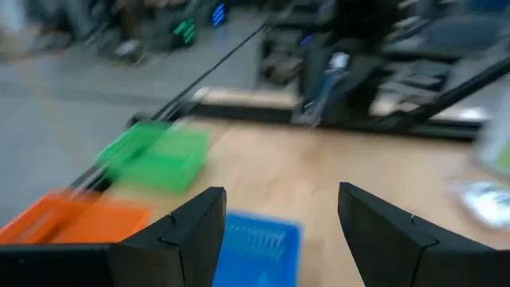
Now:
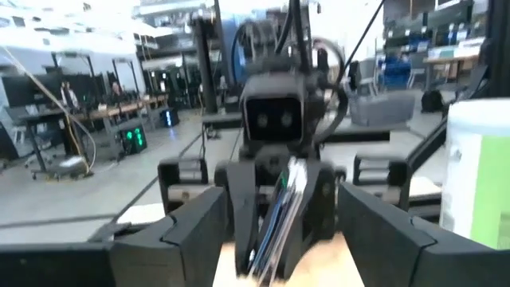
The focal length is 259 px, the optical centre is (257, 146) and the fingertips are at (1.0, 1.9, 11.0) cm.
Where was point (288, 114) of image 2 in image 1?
[370, 15]
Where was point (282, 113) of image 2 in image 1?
[365, 13]
